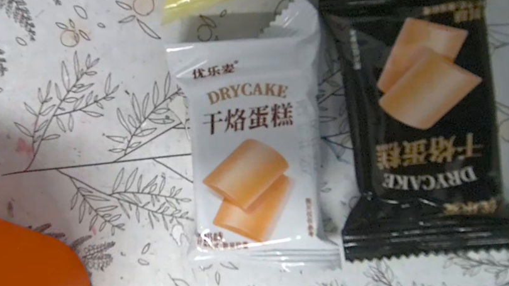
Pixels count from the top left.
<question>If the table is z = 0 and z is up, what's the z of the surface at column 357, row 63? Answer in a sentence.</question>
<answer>Its height is 15 millimetres.</answer>
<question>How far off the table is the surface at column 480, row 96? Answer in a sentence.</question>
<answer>It's 16 millimetres up.</answer>
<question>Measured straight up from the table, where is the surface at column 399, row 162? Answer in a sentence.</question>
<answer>Its height is 17 millimetres.</answer>
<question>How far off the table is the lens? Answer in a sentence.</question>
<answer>The camera is at 161 millimetres.</answer>
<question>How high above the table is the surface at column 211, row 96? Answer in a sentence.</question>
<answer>It's 17 millimetres up.</answer>
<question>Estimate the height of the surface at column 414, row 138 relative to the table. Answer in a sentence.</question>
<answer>It's 17 millimetres up.</answer>
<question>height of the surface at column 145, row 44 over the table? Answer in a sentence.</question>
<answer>Its height is 0 millimetres.</answer>
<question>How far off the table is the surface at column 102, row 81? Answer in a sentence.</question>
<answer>Its height is 0 millimetres.</answer>
